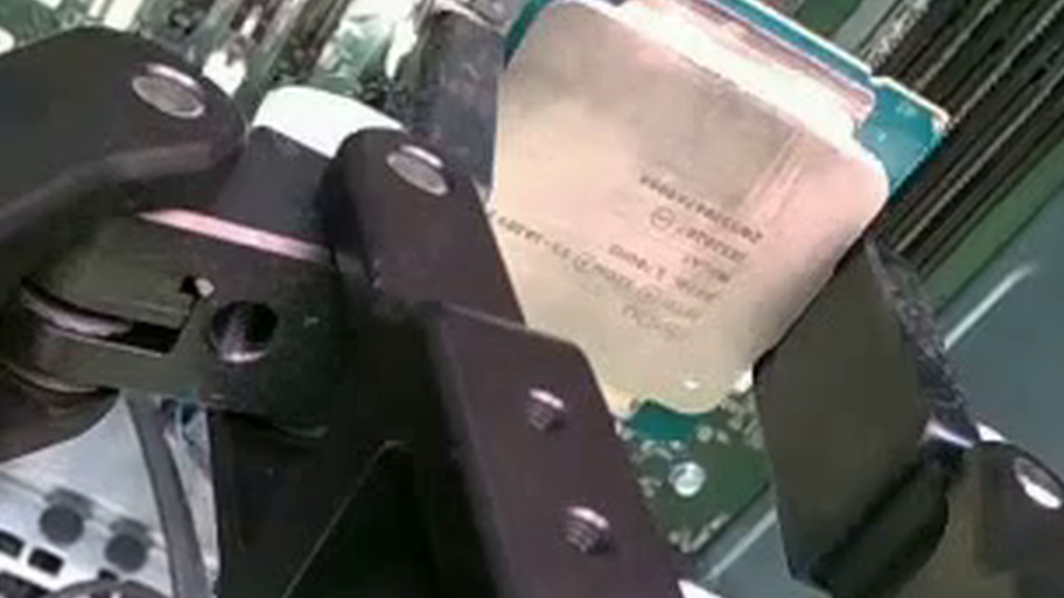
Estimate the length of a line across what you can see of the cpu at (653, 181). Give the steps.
Real span ≈ 4.2 cm
Edge pixels: (497, 89), (825, 283)
Span in pixels = √((825 - 497)² + (283 - 89)²) = 381 px
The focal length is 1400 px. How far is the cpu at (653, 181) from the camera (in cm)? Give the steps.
Distance = focal length · real span / span in pixels = 1400 · 4.2 / 381 = 15.4 cm
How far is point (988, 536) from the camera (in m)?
0.111
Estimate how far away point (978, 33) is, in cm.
25.2
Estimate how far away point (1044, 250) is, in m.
0.269
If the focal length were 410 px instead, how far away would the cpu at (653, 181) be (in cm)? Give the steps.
Distance = focal length · real span / span in pixels = 410 · 4.2 / 381 = 4.5 cm
